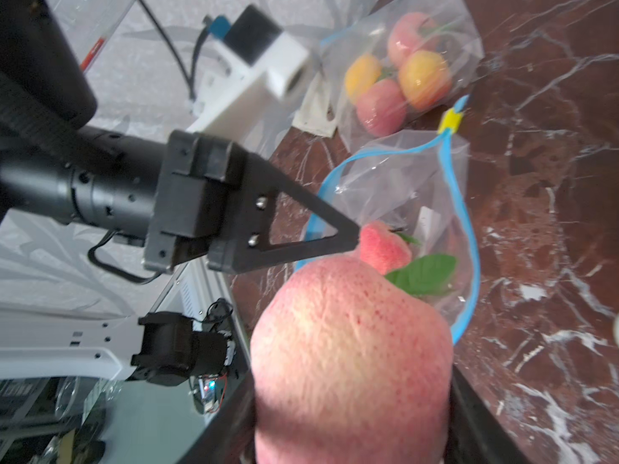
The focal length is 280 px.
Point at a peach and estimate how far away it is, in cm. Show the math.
Pixel: (348, 351)
Endpoints: (251, 359), (452, 359)
Size in the image = 452 - 251 = 201 px
Real size ≈ 5.7 cm
Depth = focal length · real size / size in the image = 280 · 5.7 / 201 = 7.9 cm
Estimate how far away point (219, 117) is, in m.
0.166
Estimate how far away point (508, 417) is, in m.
0.251
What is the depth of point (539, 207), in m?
0.294
